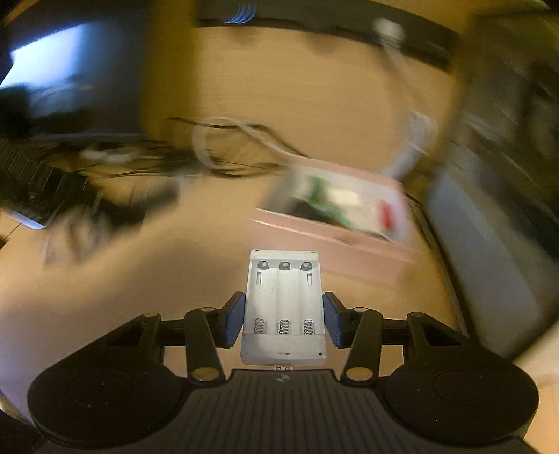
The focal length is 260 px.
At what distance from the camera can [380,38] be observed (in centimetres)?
31.5

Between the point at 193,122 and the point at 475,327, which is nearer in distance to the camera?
the point at 475,327

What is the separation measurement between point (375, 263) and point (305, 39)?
39.7 centimetres

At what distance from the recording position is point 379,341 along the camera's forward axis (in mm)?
71

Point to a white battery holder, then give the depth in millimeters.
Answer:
(284, 307), 123 millimeters

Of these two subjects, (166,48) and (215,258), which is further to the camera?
(166,48)

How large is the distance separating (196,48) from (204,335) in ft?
1.76

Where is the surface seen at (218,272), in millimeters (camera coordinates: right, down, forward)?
(-81, 42, 313)

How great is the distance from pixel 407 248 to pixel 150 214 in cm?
37.8

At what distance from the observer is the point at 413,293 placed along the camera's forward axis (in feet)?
1.06

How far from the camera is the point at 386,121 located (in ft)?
1.41

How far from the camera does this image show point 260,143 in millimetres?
505

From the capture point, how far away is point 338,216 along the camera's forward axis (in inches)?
16.20

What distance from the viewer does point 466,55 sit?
293mm

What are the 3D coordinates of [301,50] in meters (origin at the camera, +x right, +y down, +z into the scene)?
(0.032, -0.339, 0.376)

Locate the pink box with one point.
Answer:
(349,224)

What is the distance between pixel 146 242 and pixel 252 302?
277 mm

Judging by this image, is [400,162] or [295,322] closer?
[295,322]

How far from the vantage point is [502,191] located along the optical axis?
0.746 ft
